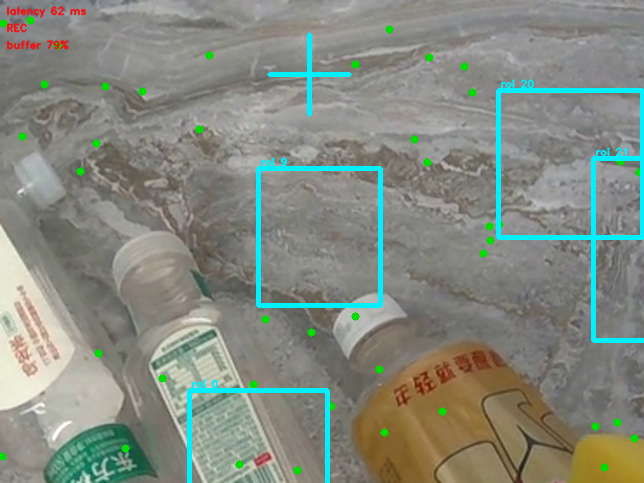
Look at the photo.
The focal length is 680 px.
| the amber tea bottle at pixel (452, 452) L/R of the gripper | Right |
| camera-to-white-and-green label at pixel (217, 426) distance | 248 mm |
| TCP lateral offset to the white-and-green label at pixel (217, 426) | 4 mm left |
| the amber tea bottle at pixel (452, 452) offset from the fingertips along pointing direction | 91 mm |
